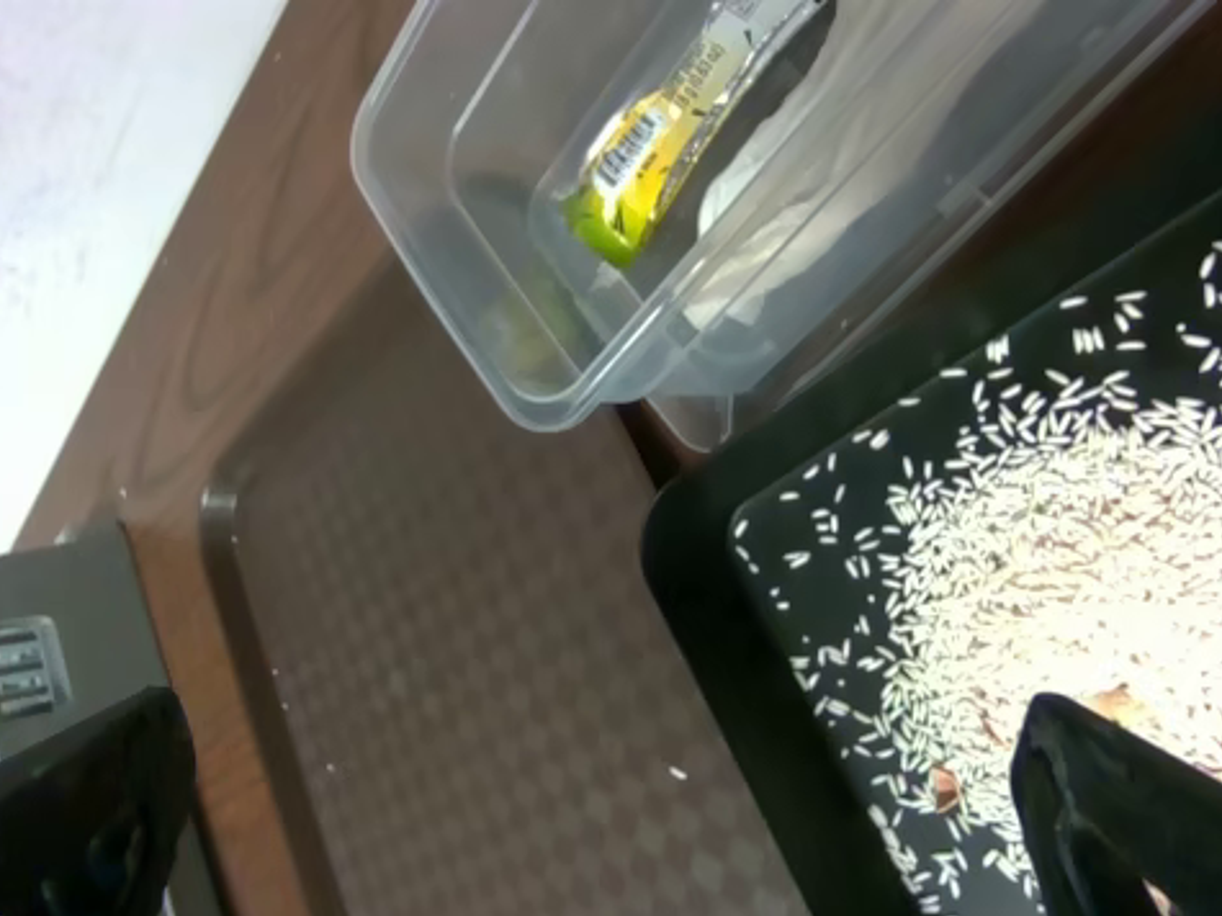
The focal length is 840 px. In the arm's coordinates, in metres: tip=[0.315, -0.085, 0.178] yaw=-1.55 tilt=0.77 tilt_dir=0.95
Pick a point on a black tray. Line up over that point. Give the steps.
Black tray: pixel (762, 708)
Spot straight below the gripper: (983, 583)
Error right in the picture ≈ -0.063 m
Error up in the picture ≈ -0.045 m
Picture right, in the arm's axes = (cos(yaw), sin(yaw)) = (cos(-1.55), sin(-1.55)) = (0.021, -1.000)
Picture up, in the arm's axes = (-sin(yaw), cos(yaw)) = (1.000, 0.021)
Move = error right · picture right + error up · picture up = -0.063 · (0.021, -1.000) + (-0.045) · (1.000, 0.021) = (-0.046, 0.062) m
New position = tip + move = (0.315, -0.085) + (-0.046, 0.062) = (0.269, -0.023) m
Length of the move = √((-0.046)² + 0.062²) = 0.077 m
Lined up before moving (within 0.02 m)? 0.077 ≥ 0.02, so no
